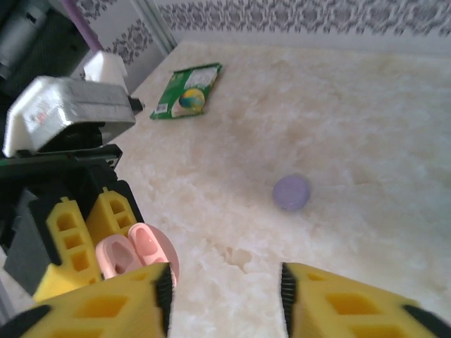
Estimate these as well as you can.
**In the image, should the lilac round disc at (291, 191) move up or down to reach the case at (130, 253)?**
down

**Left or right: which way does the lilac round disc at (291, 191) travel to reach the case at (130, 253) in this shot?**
left

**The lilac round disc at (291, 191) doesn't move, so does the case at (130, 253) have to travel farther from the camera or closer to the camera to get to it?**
farther

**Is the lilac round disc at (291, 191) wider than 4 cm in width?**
yes

